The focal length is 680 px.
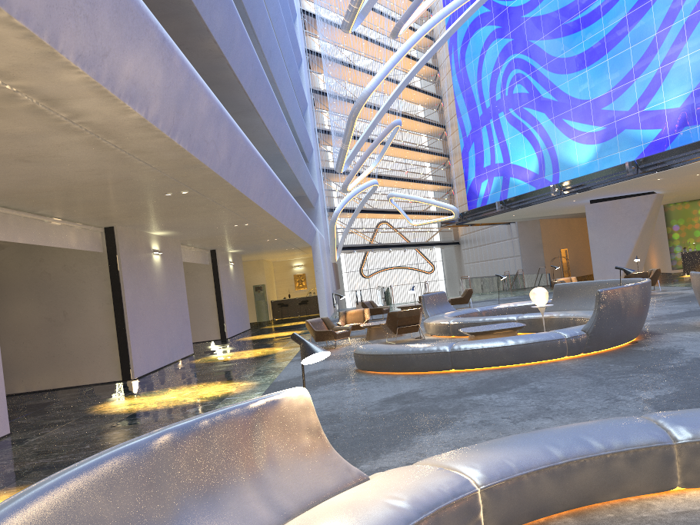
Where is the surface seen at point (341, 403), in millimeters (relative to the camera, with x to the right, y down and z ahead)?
(-104, 1838, 8826)

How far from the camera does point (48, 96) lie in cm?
594

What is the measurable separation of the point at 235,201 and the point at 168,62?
22.0ft

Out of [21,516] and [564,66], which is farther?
[564,66]

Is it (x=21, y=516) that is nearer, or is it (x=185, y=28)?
(x=21, y=516)

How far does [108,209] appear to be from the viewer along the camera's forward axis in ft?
42.0

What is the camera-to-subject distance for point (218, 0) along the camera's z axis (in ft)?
37.3

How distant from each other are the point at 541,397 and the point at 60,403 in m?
9.11

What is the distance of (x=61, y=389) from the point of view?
15116 millimetres

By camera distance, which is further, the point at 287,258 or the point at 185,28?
the point at 287,258

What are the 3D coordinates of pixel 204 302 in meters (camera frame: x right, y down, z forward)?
(-5.54, 1.52, 26.05)

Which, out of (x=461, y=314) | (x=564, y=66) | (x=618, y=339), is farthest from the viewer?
(x=564, y=66)

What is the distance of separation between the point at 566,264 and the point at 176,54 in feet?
144

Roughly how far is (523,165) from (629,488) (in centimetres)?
3208

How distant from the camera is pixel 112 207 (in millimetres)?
12678

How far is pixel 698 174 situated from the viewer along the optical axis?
26.6 metres

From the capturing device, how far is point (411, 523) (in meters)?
3.31

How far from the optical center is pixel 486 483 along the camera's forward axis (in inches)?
148

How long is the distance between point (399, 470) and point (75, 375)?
511 inches

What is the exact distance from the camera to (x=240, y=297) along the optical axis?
29787 mm

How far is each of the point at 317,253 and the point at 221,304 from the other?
674 cm

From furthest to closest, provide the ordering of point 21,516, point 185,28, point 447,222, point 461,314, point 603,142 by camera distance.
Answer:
1. point 447,222
2. point 603,142
3. point 461,314
4. point 185,28
5. point 21,516

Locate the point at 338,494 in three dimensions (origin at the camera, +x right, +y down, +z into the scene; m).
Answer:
(-0.07, 1.29, 3.78)
